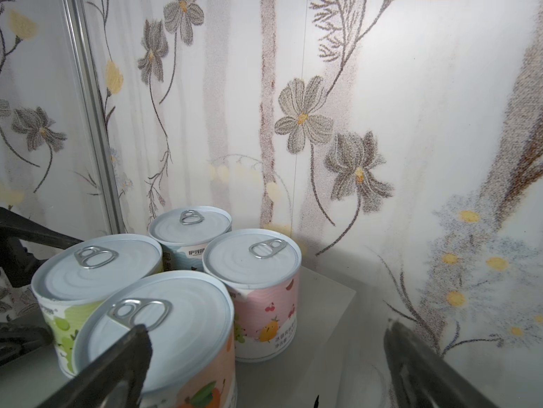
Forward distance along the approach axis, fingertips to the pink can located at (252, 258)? 0.08 m
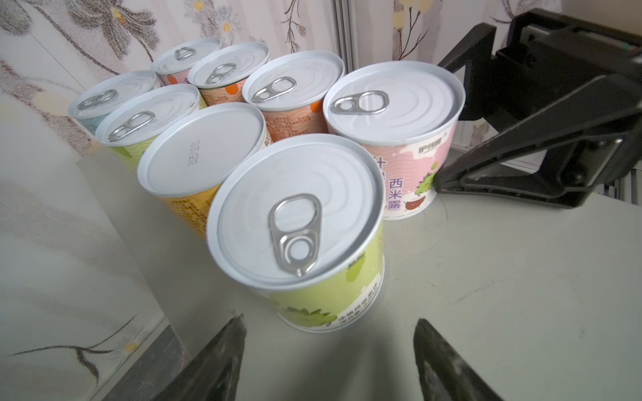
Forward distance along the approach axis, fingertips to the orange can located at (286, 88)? 0.11 m
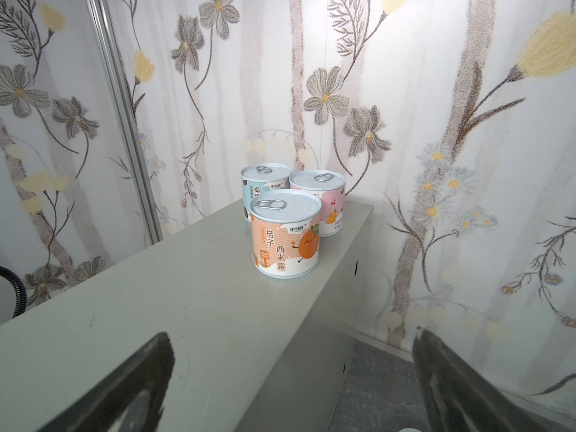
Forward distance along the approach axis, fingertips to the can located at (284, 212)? 0.15 m
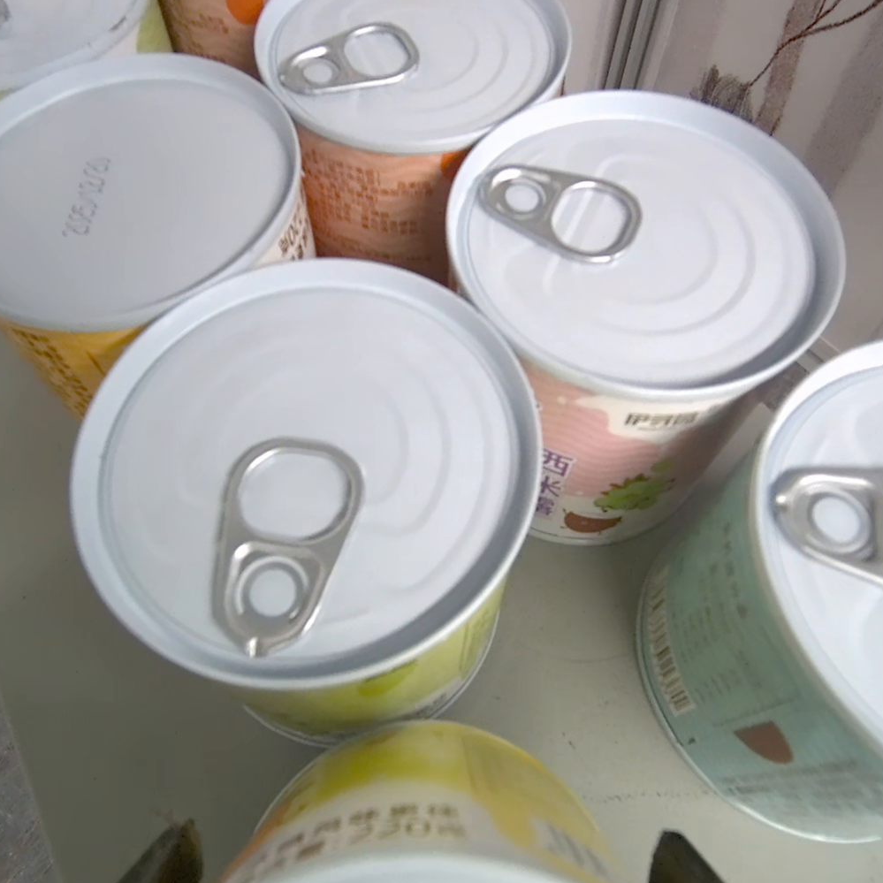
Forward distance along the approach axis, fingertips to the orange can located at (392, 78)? 0.10 m
